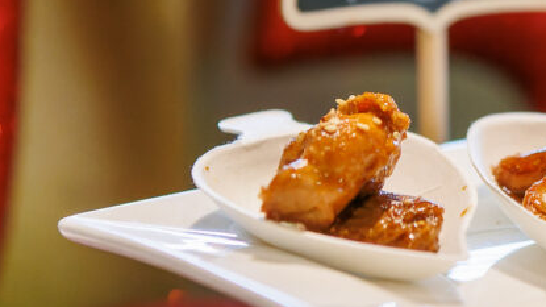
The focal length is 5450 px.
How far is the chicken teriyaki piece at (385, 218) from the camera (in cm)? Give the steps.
Opposite edges: (329, 228), (439, 245)
Actual span ≈ 2.9 cm
Span in the image = √((439 - 329)² + (245 - 228)²) = 111 px
Distance = focal length × actual span / span in the image = 5450 × 2.9 / 111 = 142.4 cm
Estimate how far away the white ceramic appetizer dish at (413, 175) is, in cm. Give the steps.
Opposite edges: (192, 168), (473, 215)
Actual span ≈ 7.4 cm
Span in the image = √((473 - 192)² + (215 - 168)²) = 285 px
Distance = focal length × actual span / span in the image = 5450 × 7.4 / 285 = 141.5 cm
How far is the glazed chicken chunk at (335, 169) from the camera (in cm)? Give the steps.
Opposite edges: (268, 219), (403, 112)
Actual span ≈ 4.4 cm
Span in the image = √((403 - 268)² + (219 - 112)²) = 172 px
Distance = focal length × actual span / span in the image = 5450 × 4.4 / 172 = 139.4 cm
